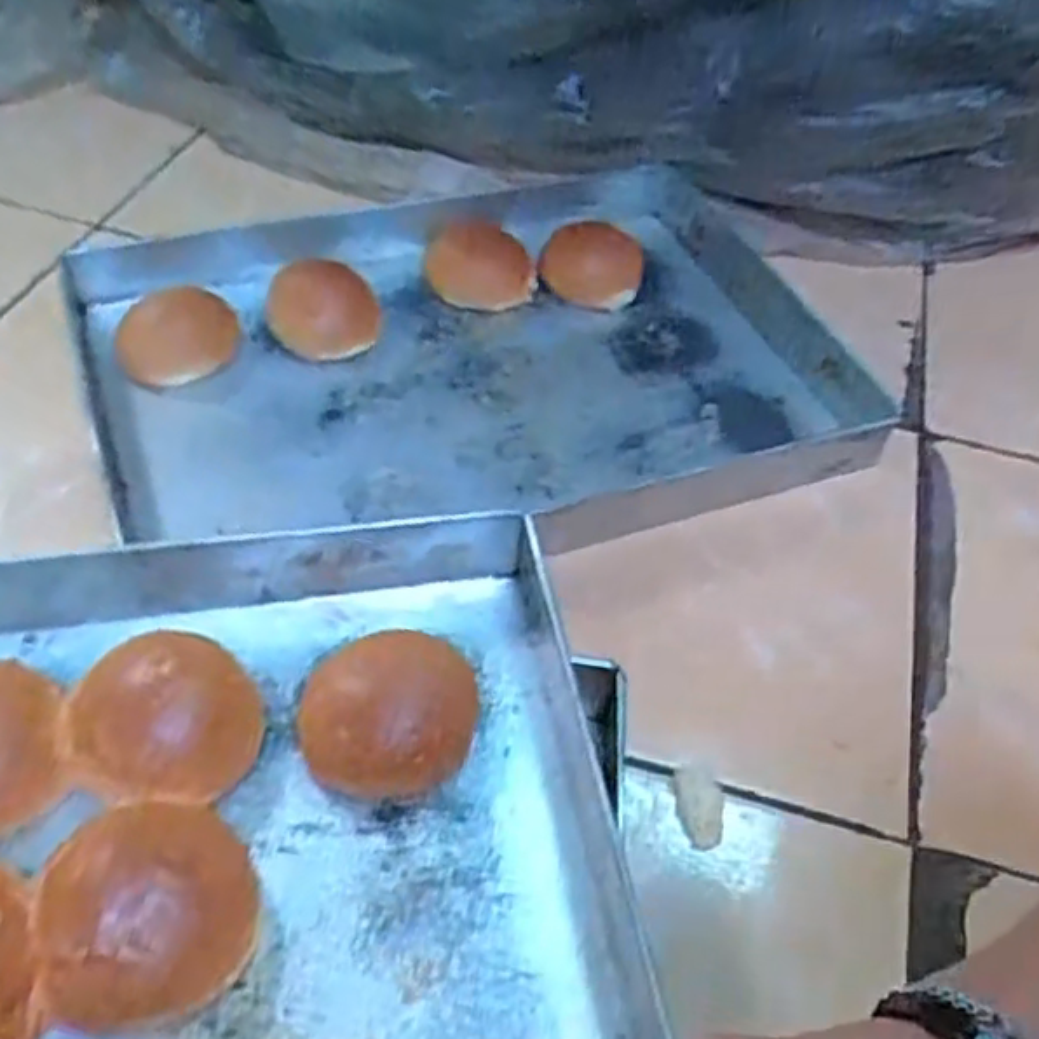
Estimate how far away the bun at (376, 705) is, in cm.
56.9
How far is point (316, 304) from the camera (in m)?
0.888
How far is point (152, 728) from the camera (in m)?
0.534
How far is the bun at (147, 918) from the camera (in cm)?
49.3
